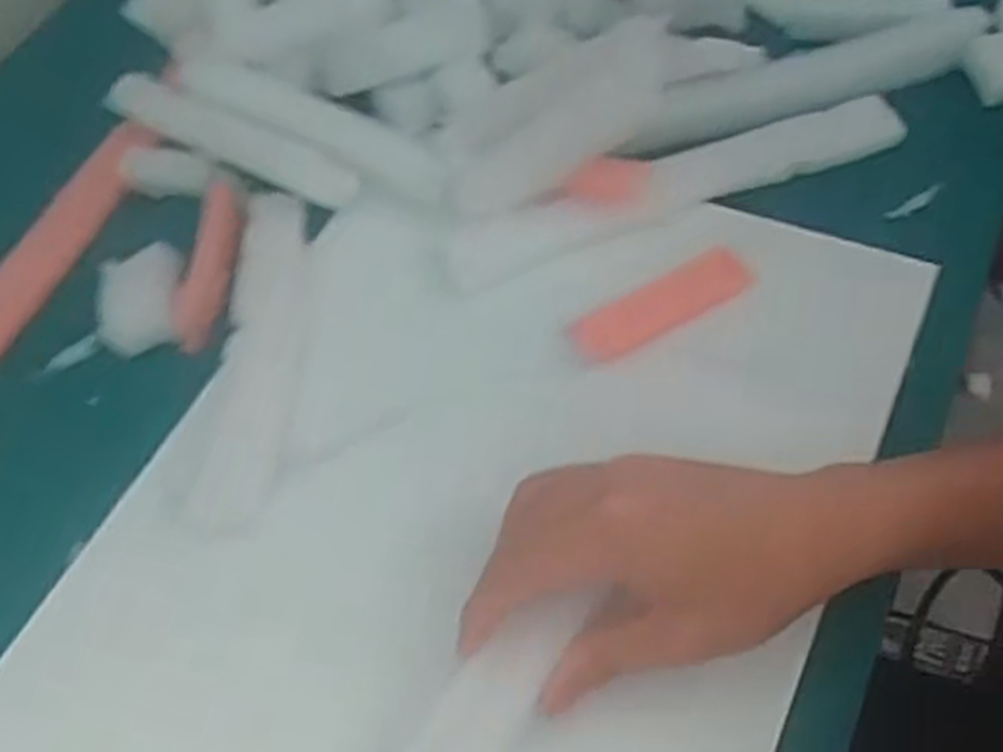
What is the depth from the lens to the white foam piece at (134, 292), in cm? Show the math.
Opposite edges: (141, 249), (141, 354)
Physical size across the view ≈ 5.2 cm
Size in the image = 354 - 249 = 105 px
Focal length ≈ 1070 px
Depth = focal length · physical size / size in the image = 1070 · 5.2 / 105 = 53.0 cm
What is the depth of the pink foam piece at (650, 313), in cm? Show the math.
Opposite edges: (575, 351), (745, 263)
Physical size across the view ≈ 8.9 cm
Size in the image = √((745 - 575)² + (351 - 263)²) = 191 px
Depth = focal length · physical size / size in the image = 1070 · 8.9 / 191 = 49.9 cm
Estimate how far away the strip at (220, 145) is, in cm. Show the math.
Opposite edges: (112, 89), (357, 195)
Physical size across the view ≈ 13.9 cm
Size in the image = √((357 - 112)² + (195 - 89)²) = 267 px
Depth = focal length · physical size / size in the image = 1070 · 13.9 / 267 = 55.7 cm
